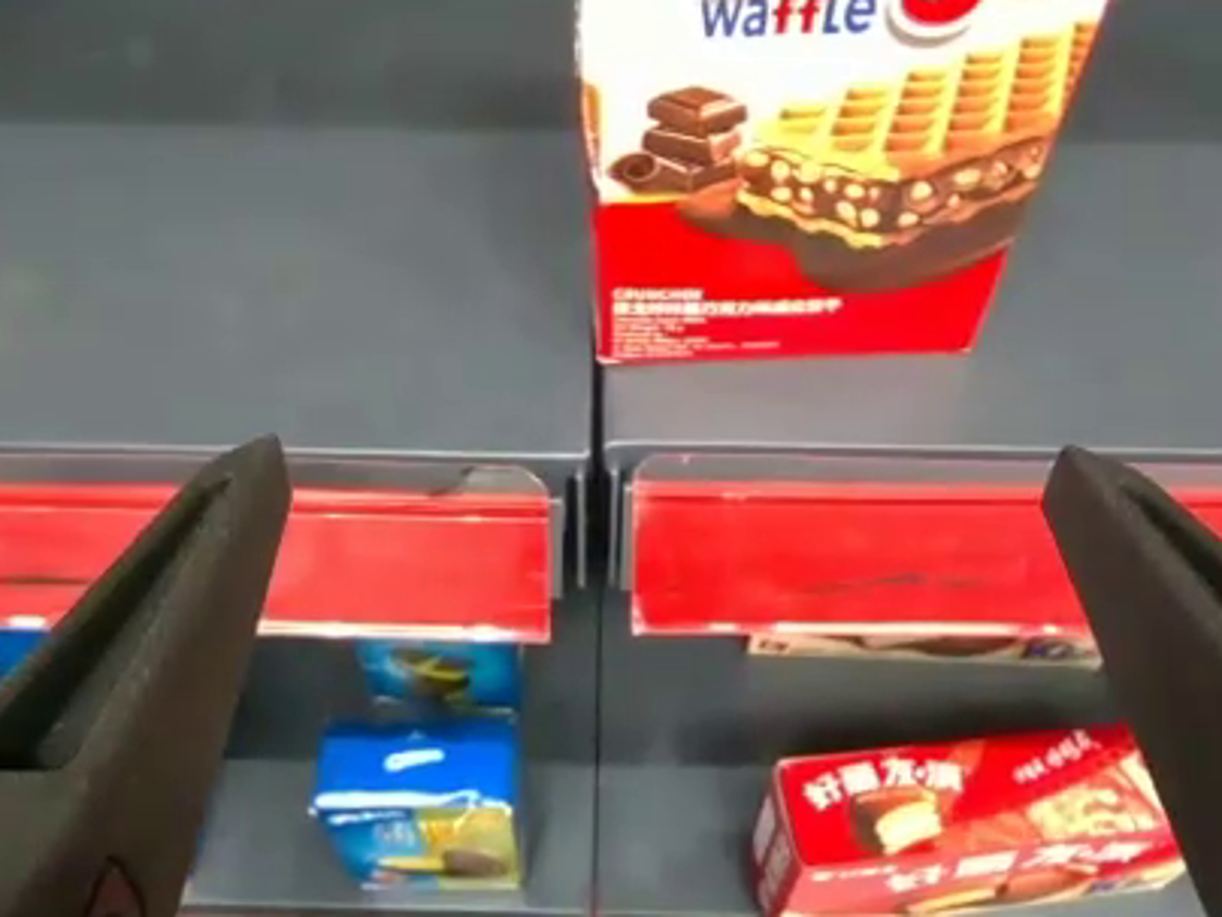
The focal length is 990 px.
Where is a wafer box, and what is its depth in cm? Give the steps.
Pixel: (836, 143)
Opposite edges: (588, 161), (1048, 161)
Size in the image = 1048 − 588 = 460 px
Actual size ≈ 9.7 cm
Depth = focal length × actual size / size in the image = 990 × 9.7 / 460 = 20.9 cm
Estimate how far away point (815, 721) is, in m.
0.627
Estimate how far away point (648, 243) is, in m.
0.220
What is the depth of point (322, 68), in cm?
33.7
